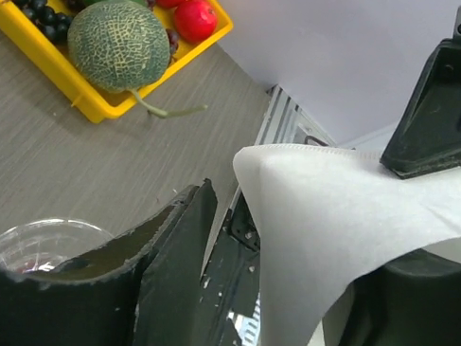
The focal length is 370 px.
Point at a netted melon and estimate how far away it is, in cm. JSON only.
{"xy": [117, 39], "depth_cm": 42.0}
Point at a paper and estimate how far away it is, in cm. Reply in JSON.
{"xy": [321, 216], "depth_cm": 11.3}
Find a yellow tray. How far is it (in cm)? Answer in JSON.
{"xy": [98, 105], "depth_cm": 45.7}
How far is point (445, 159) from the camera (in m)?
0.140
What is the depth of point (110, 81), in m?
0.442
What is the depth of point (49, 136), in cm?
46.0
